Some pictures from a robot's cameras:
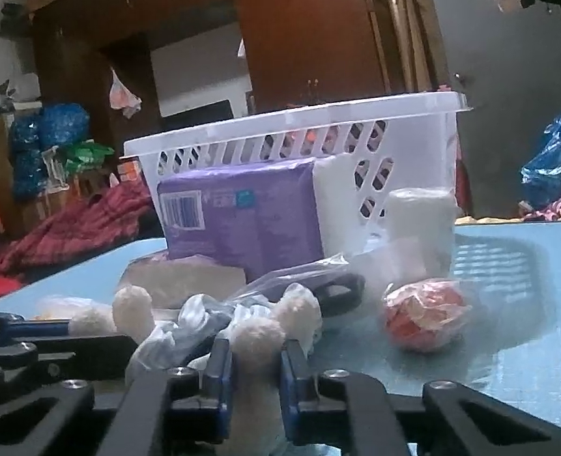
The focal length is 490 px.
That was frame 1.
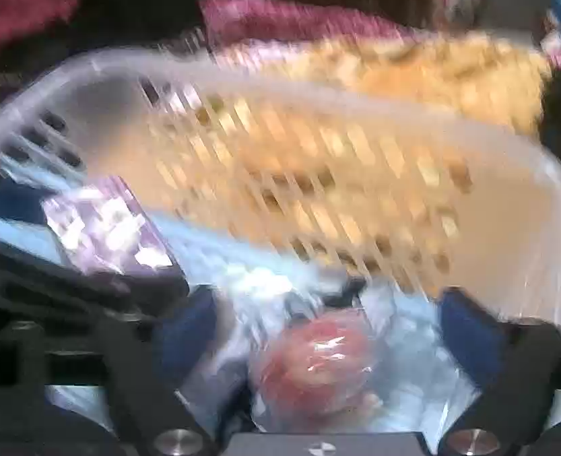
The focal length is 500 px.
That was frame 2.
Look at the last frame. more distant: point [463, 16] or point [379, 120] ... point [463, 16]
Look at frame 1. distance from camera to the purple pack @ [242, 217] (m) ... 0.29
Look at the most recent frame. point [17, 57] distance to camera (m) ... 1.02
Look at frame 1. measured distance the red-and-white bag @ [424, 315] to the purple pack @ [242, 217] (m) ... 0.12
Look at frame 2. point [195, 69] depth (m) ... 0.27
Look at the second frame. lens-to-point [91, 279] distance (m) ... 0.16
